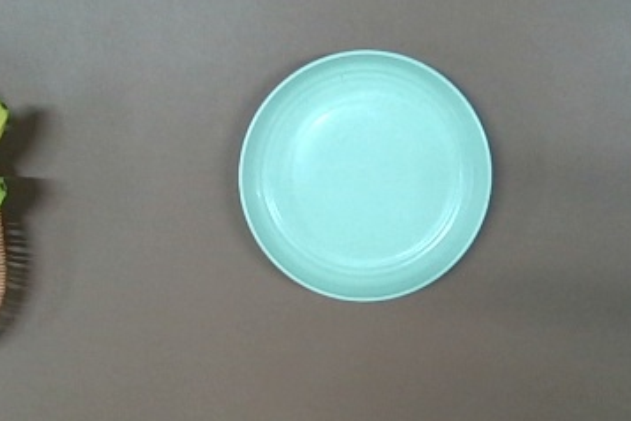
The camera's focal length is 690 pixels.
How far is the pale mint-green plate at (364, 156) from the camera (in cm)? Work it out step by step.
Real size ≈ 19.8 cm
Edges: (239, 175), (490, 175)
Size in pixels = 490 - 239 = 251 px
Distance from the camera = focal length · real size / size in pixels = 690 · 19.8 / 251 = 54.4 cm
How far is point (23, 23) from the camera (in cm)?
54.9
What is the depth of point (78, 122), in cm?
56.6
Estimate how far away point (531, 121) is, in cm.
54.9
